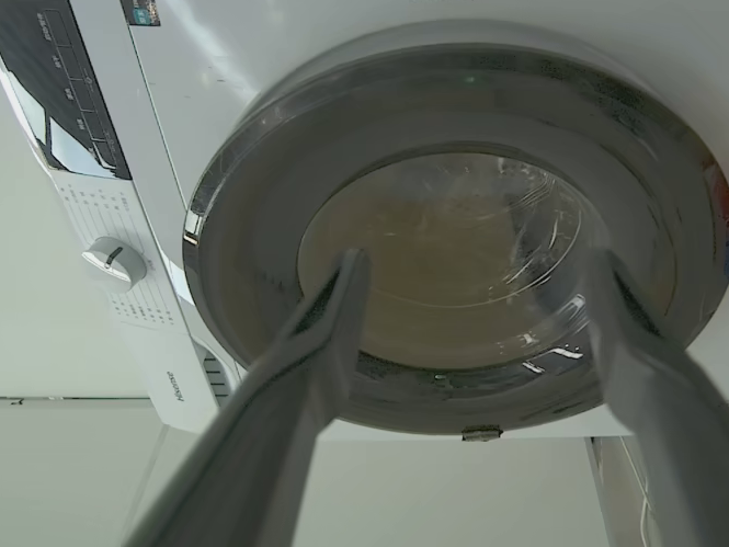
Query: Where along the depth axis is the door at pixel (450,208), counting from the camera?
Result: Roughly 53.0 centimetres.
